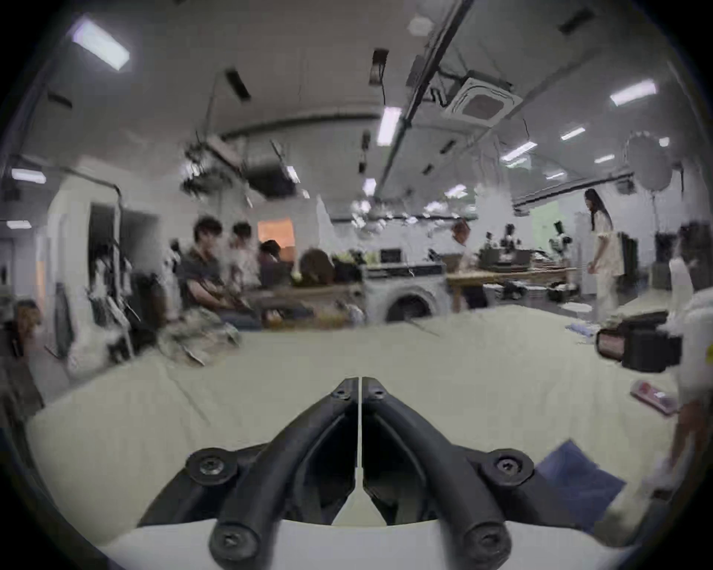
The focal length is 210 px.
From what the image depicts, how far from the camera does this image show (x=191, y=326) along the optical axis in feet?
2.202

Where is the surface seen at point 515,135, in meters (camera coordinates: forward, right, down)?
(4.271, 5.006, -4.740)

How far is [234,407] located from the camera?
0.369m

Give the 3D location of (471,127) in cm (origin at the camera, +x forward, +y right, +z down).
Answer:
(474.0, 356.9, -492.5)

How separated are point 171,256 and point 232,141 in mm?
4071

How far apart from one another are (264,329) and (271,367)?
3.580 feet

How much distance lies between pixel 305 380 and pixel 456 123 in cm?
733.5

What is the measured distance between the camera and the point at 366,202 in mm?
7801

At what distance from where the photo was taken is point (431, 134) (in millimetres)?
5468

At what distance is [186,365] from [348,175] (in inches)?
311.89

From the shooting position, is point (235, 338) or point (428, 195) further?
point (428, 195)

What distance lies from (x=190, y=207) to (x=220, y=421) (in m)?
5.868

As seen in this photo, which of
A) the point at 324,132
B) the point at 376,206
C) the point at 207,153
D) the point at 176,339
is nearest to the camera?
the point at 176,339

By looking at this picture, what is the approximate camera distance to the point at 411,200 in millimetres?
8066

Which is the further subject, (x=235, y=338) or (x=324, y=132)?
(x=324, y=132)

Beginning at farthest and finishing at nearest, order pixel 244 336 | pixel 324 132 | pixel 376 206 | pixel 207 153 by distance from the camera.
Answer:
pixel 376 206 → pixel 324 132 → pixel 207 153 → pixel 244 336

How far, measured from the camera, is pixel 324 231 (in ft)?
21.990

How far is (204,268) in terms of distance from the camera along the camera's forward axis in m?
1.292

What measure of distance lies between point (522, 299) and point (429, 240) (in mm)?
5341

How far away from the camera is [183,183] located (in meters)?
3.849

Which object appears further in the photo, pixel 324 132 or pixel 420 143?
pixel 420 143

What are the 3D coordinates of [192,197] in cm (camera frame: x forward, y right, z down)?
(410.3, -426.1, -228.3)

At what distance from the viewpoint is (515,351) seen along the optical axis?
504 mm
